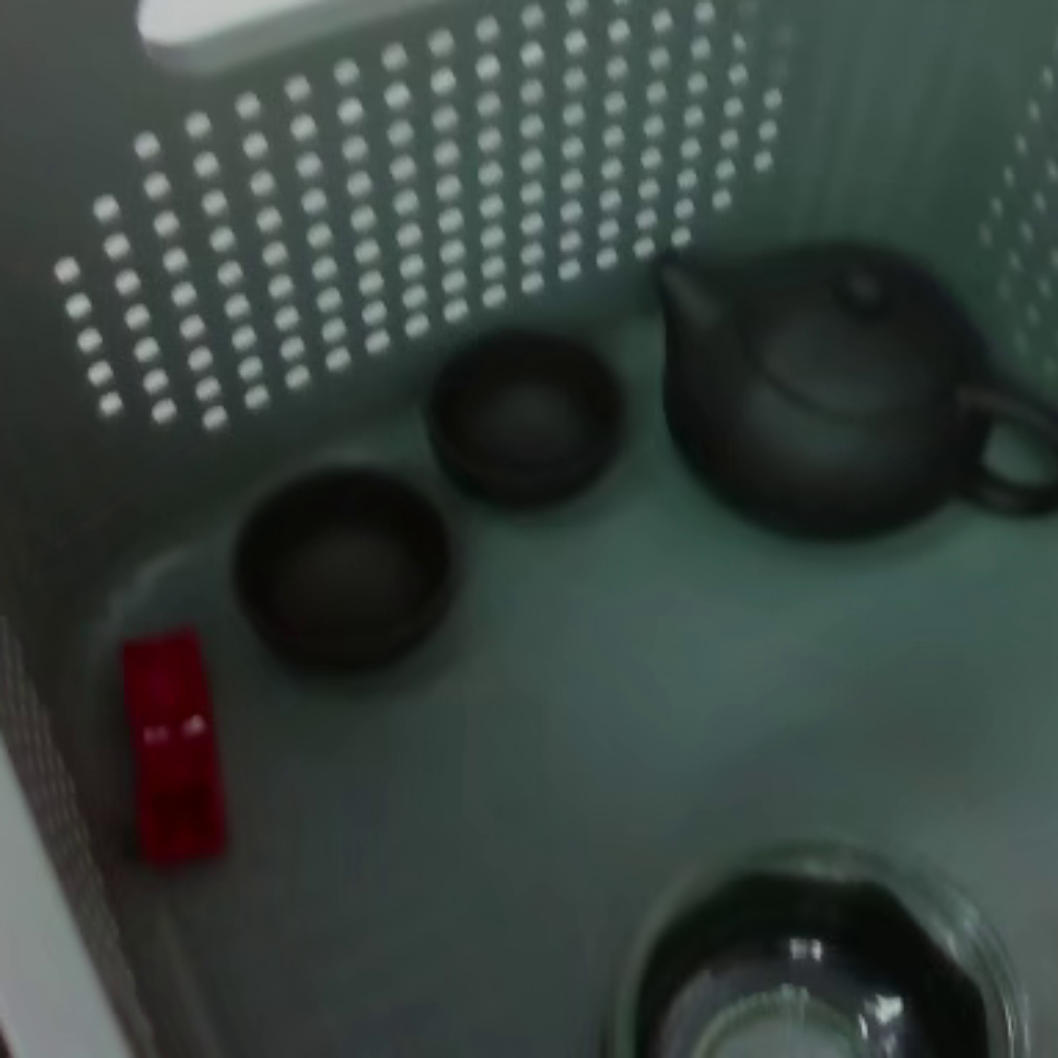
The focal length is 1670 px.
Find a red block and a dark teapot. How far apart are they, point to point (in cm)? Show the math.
Red block: pixel (169, 738), depth ≈ 35.3 cm
Dark teapot: pixel (830, 396), depth ≈ 38.5 cm
Difference in the image plane ≈ 15.7 cm
Depth difference = 38.5 - 35.3 = 3.2 cm
Straight-line distance = sqrt(difference in the image plane^2 + depth difference^2) = sqrt(15.7^2 + 3.2^2) = 16.0 cm
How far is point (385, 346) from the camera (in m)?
0.39
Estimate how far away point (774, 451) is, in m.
0.39
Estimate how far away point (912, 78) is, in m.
0.40
